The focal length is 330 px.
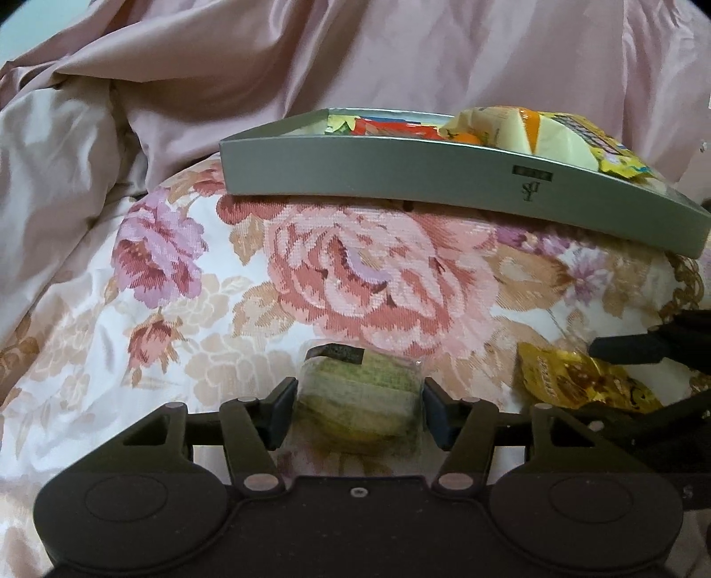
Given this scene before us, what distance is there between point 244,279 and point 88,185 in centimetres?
20.0

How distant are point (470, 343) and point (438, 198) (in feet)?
0.272

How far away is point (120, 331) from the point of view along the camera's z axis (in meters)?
0.179

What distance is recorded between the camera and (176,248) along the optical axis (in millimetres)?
215

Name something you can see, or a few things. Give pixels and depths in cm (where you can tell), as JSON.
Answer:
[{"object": "floral bedspread", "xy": [378, 276], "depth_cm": 20.2}, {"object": "clear-wrapped green layered cake", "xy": [356, 398]}, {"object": "grey tray", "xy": [400, 176], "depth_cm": 16.6}]

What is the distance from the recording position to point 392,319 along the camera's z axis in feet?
0.638

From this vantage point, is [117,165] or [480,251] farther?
[117,165]

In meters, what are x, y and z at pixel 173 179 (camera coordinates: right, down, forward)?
(-0.157, -0.107, 0.235)

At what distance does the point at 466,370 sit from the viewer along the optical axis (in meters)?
0.170

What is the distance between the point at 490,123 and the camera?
0.176 meters

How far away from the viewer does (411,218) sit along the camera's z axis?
18.9cm

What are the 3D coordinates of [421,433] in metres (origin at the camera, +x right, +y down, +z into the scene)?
(0.026, 0.054, 0.131)

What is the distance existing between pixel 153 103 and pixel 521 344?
0.392 meters

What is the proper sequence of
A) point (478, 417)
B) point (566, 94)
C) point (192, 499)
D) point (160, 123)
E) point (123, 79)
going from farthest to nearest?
point (566, 94) > point (160, 123) > point (123, 79) > point (478, 417) > point (192, 499)

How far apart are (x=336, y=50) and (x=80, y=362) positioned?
1.566 ft

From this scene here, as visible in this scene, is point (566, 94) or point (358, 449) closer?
point (358, 449)

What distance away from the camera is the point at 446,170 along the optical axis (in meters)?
0.158

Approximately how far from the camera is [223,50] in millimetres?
239
